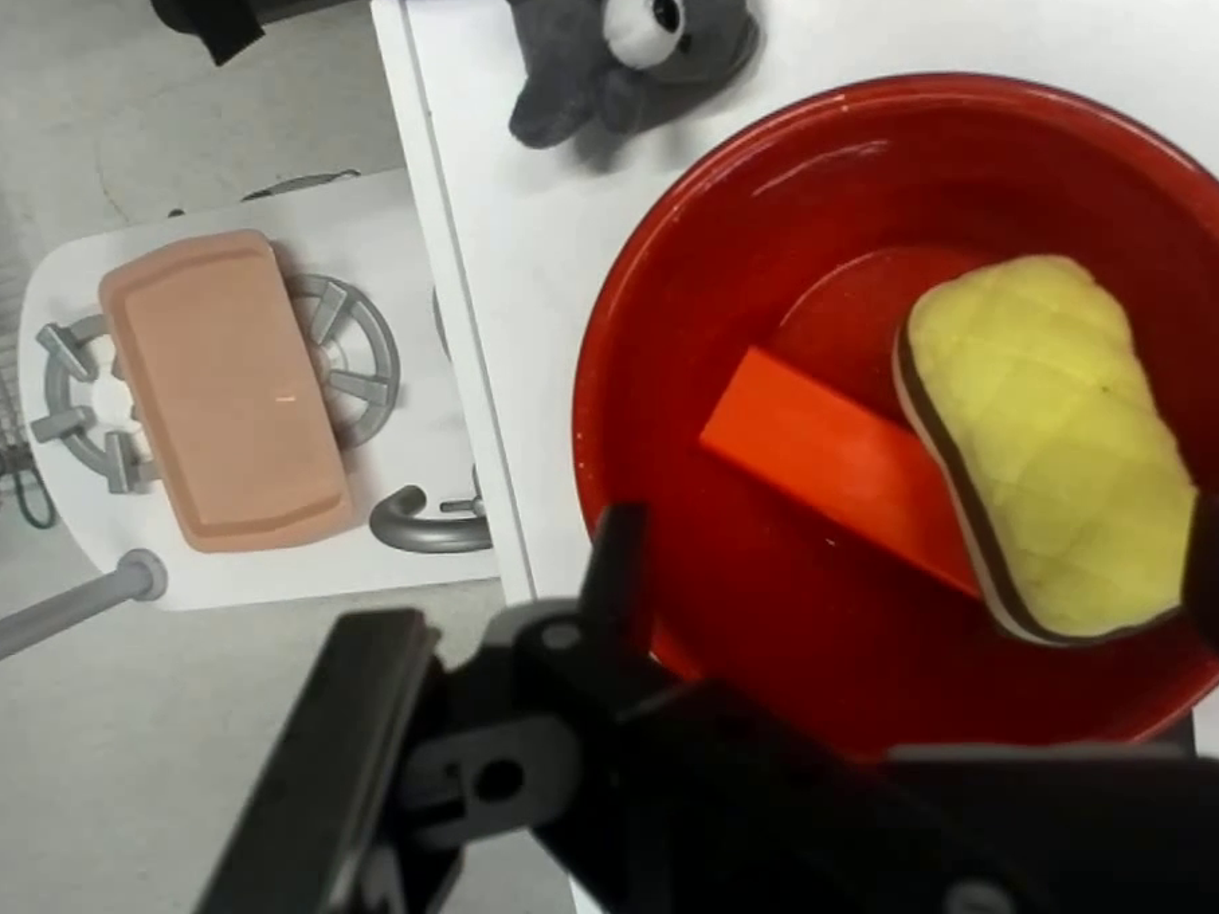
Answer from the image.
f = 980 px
> Length of the yellow plushy at 1051,444?
[A] 3.3in
[B] 7.1in
A
> Tell me the distance between the grey plush animal at 641,28 and the counter at 352,238.
[A] 12.8in
[B] 36.2in
[C] 21.6in
C
> how wide the yellow plushy at 1051,444 is?
[A] 1.8in
[B] 0.9in
A
> How far is the glossy red bowl at 722,312 from me, looking through this camera?
[A] 10.0in
[B] 20.0in
[C] 5.1in
[D] 2.5in
A
> Range to the grey plush animal at 641,28?
[A] 14.6in
[B] 24.7in
[C] 8.6in
C
